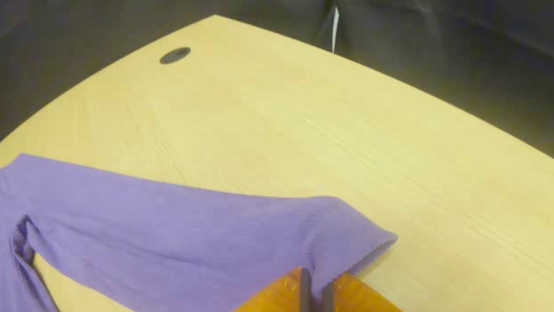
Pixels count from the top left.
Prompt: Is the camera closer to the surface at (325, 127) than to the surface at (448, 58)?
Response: yep

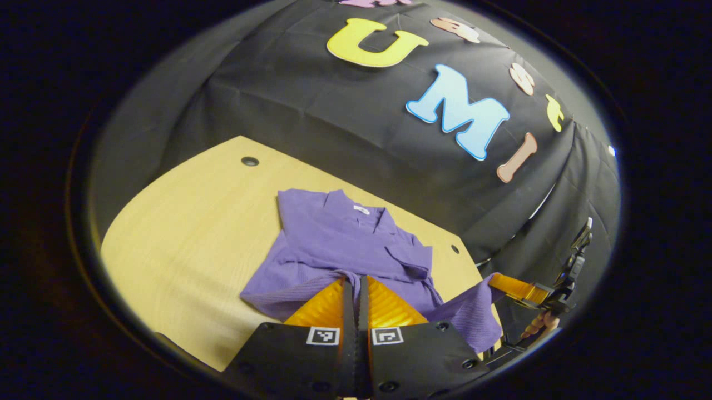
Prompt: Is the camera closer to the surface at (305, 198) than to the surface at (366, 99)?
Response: yep

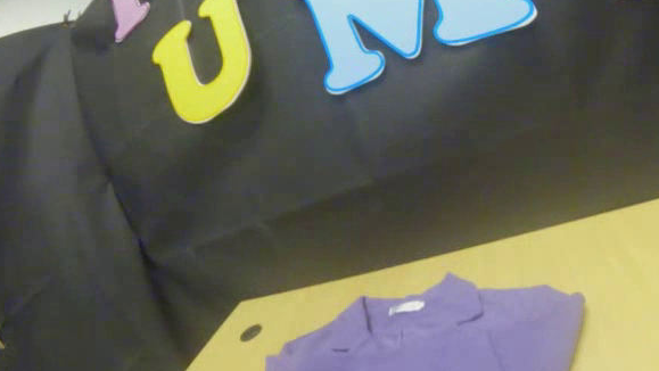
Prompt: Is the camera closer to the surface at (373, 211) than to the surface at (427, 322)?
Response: nope

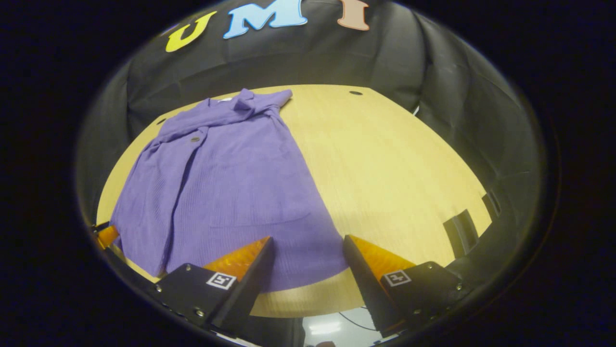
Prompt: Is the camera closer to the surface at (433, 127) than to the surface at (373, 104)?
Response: nope

